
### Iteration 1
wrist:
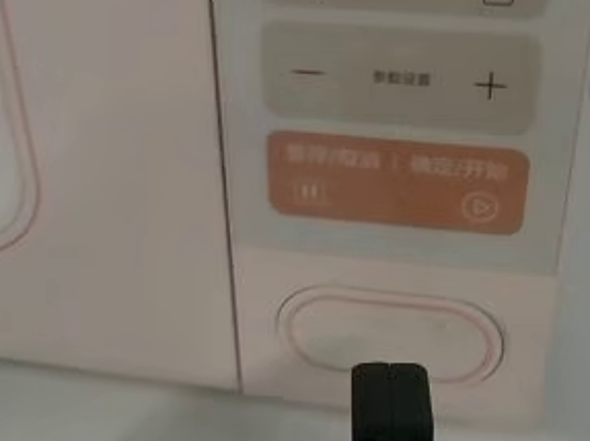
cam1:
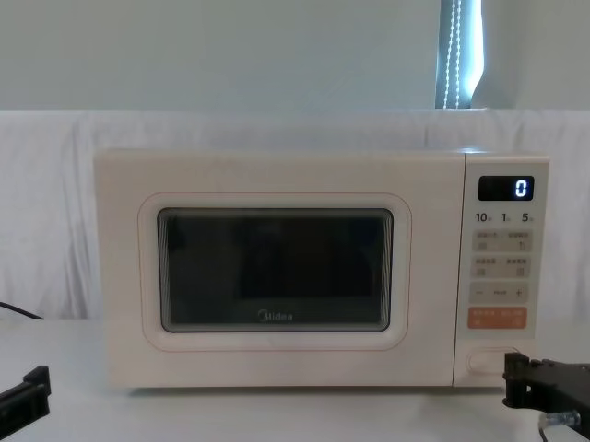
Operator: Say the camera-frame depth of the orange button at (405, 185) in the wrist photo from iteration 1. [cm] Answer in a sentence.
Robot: Judging by eye, the orange button at (405, 185) in the wrist photo from iteration 1 is 18.2 centimetres from the camera.

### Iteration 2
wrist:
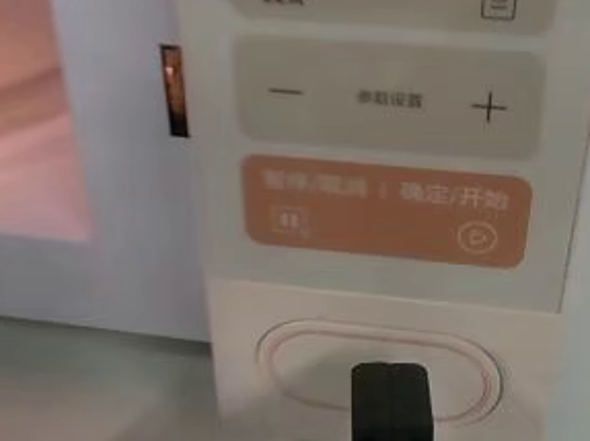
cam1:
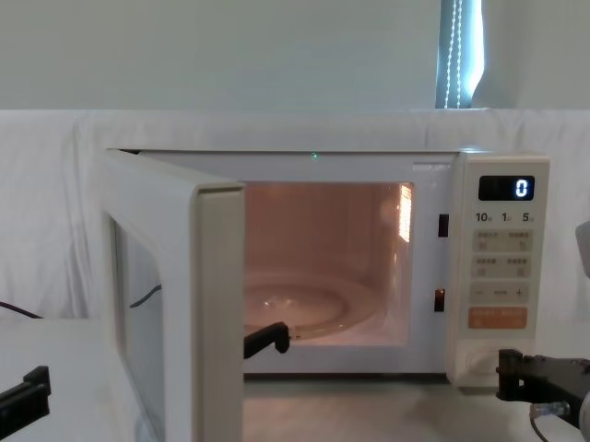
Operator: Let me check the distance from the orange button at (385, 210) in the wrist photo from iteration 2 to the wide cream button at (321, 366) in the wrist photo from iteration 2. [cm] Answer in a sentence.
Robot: The distance separating the orange button at (385, 210) in the wrist photo from iteration 2 and the wide cream button at (321, 366) in the wrist photo from iteration 2 is roughly 4.9 centimetres.
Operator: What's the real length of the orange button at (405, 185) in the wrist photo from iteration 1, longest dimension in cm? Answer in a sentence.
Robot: At full length, the orange button at (405, 185) in the wrist photo from iteration 1 measures close to 5.8 centimetres.
